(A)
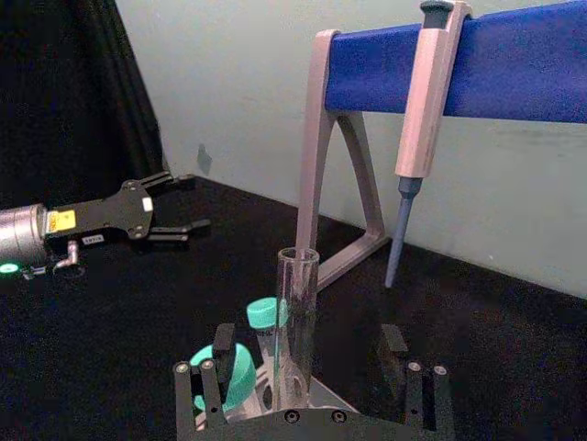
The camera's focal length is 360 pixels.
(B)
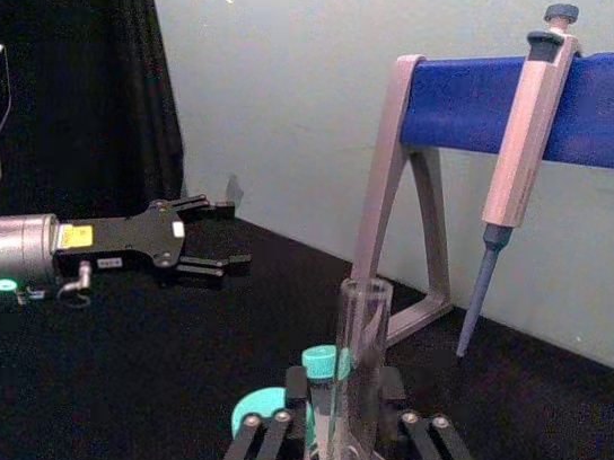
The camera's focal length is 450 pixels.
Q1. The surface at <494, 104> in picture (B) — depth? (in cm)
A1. Approx. 31.4 centimetres

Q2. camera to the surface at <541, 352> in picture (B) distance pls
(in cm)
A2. Approx. 42.0 centimetres

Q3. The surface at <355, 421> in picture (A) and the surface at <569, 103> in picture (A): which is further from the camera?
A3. The surface at <569, 103> in picture (A)

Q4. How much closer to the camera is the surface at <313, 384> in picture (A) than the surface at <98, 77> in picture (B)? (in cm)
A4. 69.3 centimetres

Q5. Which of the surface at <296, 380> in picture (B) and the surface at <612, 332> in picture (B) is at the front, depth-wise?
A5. The surface at <296, 380> in picture (B)

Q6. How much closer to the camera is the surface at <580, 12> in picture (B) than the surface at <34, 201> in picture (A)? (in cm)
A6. 50.1 centimetres

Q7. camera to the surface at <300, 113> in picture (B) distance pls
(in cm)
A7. Approx. 66.3 centimetres

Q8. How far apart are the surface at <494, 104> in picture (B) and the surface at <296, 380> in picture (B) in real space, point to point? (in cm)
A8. Approx. 25.7 centimetres

